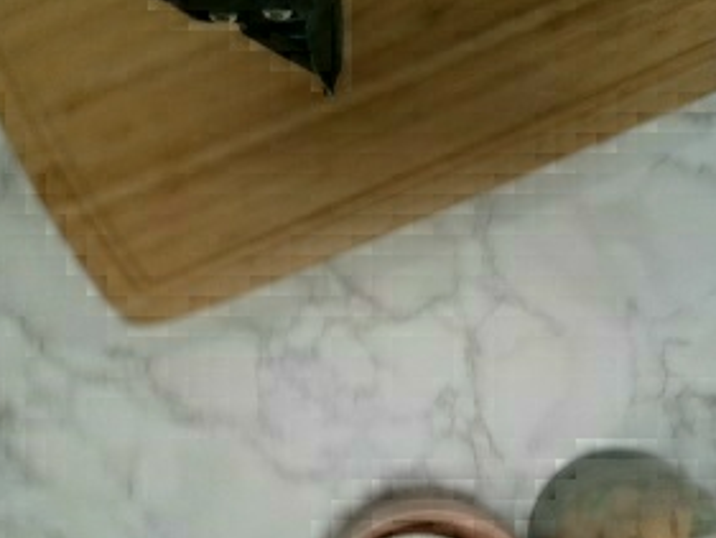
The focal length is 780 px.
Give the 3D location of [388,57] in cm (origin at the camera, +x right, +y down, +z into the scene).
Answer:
(1.6, -10.8, 39.8)

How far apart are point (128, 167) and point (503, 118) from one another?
0.193 meters

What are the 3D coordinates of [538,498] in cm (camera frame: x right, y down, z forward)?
(9.5, 12.0, 41.4)

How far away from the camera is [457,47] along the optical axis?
39.6 cm

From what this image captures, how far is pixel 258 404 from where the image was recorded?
421mm

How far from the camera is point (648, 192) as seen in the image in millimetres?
407

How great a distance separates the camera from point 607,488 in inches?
14.59

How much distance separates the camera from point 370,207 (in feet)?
1.326

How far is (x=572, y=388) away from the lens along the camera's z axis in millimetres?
413

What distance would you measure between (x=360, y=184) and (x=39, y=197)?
6.53 inches

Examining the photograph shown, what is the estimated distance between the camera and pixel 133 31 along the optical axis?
405mm

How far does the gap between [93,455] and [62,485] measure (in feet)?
0.076

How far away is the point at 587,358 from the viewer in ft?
1.351

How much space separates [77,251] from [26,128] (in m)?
0.070

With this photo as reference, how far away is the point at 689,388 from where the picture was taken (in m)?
0.410

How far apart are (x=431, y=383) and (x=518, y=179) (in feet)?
0.383

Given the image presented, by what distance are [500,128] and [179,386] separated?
21.6 centimetres

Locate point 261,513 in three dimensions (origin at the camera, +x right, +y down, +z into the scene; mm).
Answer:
(-51, 130, 423)
